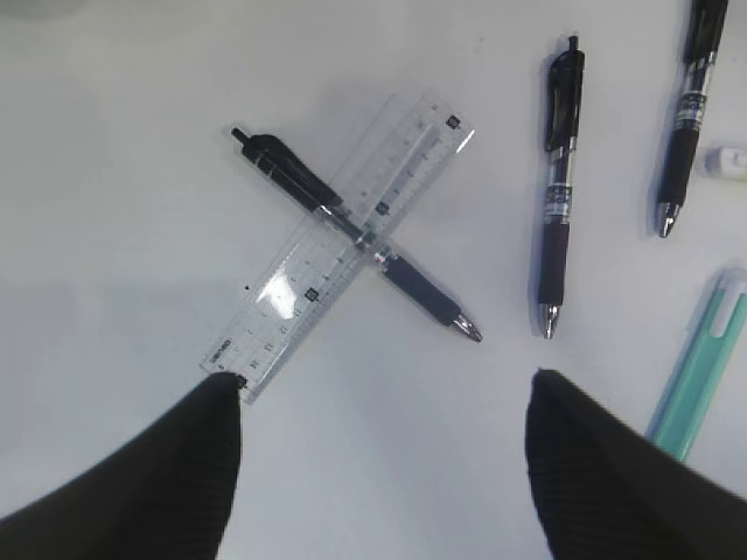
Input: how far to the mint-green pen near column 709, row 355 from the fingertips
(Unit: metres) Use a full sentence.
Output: The mint-green pen near column 709, row 355 is located 0.216 metres from the end effector's fingertips.
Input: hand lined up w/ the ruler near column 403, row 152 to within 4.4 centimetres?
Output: yes
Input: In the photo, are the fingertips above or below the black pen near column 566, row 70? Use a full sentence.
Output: In the photo, the fingertips are below the black pen near column 566, row 70.
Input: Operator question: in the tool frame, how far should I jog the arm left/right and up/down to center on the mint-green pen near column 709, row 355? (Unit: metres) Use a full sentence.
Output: The alignment correction needed for the mint-green pen near column 709, row 355 in the gripper frame is 0.154 metres to the right and 0.066 metres down.
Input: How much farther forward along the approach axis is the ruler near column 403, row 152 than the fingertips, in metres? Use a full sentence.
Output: The approach depth from the fingertips to the ruler near column 403, row 152 is about 0.170 metres.
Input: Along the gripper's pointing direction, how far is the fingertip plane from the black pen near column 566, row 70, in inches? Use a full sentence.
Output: In the gripper's forward direction, the gap from the tips to the black pen near column 566, row 70 measures 7.5 inches.
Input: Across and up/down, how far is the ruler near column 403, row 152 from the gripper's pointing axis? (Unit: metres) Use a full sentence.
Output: To line the gripper up with the ruler near column 403, row 152 in its own frame, it should move 0.010 metres to the right and 0.023 metres up.
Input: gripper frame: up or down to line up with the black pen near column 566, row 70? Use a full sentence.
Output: For pointing at the black pen near column 566, row 70, the required vertical shift in the gripper frame is up.
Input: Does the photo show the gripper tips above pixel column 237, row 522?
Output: Yes.
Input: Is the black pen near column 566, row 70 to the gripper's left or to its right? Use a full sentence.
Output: The black pen near column 566, row 70 lies to the gripper's right.
